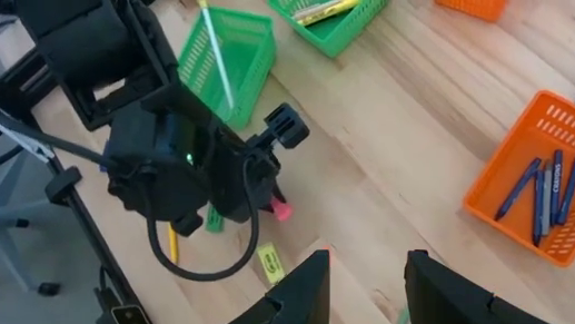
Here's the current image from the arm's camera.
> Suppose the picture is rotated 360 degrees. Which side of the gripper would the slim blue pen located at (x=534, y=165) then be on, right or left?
right
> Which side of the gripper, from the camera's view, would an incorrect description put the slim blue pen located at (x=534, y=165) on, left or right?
left
